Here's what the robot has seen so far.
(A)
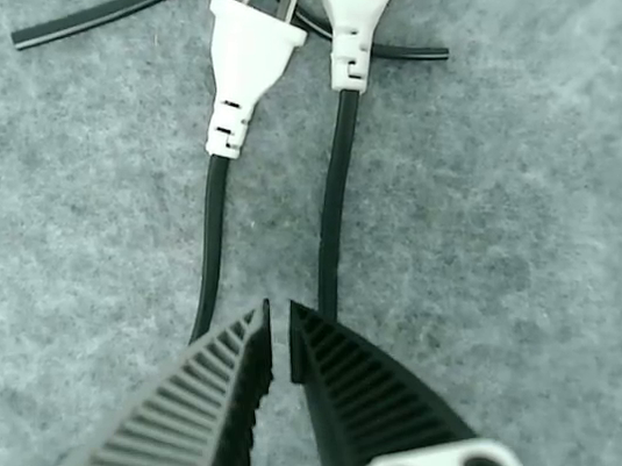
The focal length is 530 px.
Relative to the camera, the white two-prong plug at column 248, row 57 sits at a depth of 11.0 centimeters.
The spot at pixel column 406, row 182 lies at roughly 12.5 centimeters from the camera.
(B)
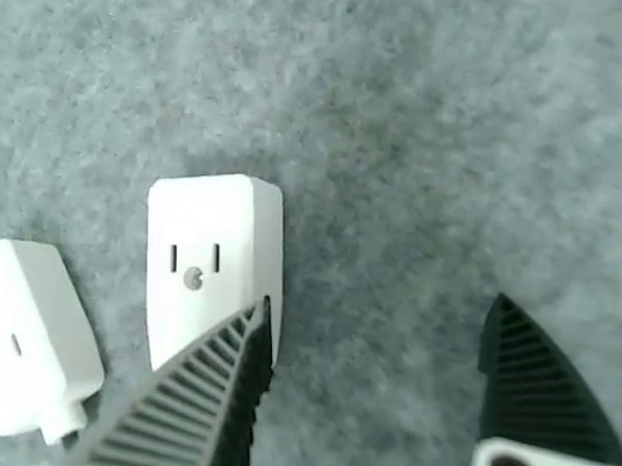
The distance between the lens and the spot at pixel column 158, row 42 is 17.2 centimeters.
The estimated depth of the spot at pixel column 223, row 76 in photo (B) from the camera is 16.3 centimeters.
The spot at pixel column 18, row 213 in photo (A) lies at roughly 12.4 centimeters from the camera.
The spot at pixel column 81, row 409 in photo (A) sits 12.9 centimeters from the camera.
